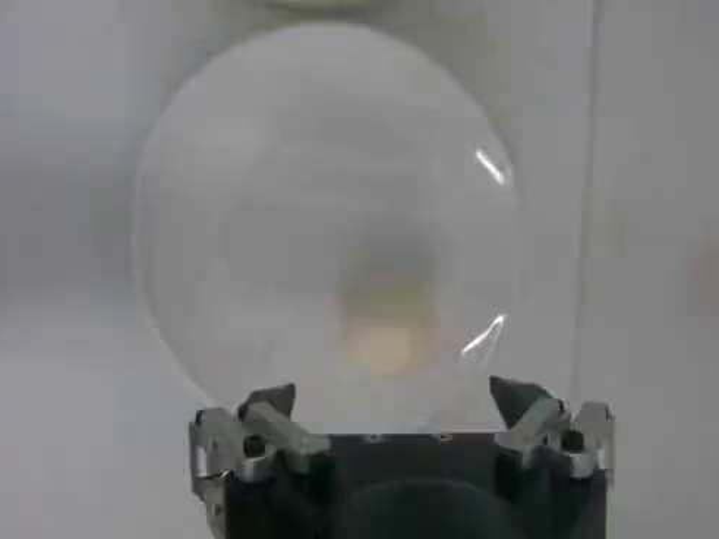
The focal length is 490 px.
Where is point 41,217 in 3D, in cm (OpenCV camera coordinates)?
(-19.9, -3.2, 30.9)

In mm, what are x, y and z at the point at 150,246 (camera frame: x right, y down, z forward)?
(-137, -15, 323)

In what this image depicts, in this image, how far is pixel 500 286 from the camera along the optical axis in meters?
0.425

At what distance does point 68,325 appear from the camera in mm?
316

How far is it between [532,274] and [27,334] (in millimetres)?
392

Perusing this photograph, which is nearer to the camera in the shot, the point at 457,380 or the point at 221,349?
the point at 221,349

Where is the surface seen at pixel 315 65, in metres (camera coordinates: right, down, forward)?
(-0.031, -0.147, 0.353)

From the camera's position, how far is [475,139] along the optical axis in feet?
1.318

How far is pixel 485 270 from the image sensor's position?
16.50 inches

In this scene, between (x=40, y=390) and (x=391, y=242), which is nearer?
(x=40, y=390)

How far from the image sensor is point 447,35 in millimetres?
404

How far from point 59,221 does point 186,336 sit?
107 mm

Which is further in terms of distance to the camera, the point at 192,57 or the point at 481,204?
the point at 481,204

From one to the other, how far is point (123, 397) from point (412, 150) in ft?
0.902

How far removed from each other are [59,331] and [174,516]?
0.490 feet

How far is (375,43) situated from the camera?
0.363 meters

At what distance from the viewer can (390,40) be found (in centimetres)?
36.6

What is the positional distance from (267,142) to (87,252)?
13.9 cm

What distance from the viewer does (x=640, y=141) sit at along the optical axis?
1.393 ft

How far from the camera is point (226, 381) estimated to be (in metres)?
0.337

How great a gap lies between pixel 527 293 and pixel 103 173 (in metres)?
0.350
